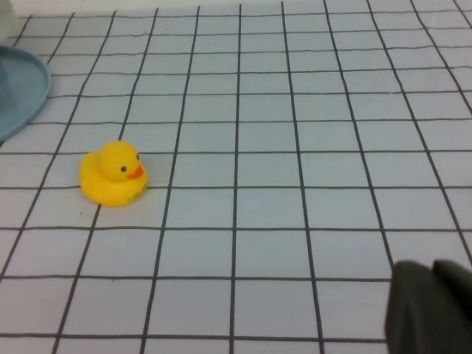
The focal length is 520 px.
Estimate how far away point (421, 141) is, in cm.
34.2
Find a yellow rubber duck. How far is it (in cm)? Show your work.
Location: (113, 174)
Endpoints: (81, 189), (141, 163)
Apparent span = sqrt((141 - 81)**2 + (189 - 163)**2) = 65 px
Physical span ~ 3.9 cm
Distance from the camera = focal length * physical span / apparent span = 520 * 3.9 / 65 = 31.2 cm
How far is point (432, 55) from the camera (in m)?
0.419
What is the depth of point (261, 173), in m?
0.323
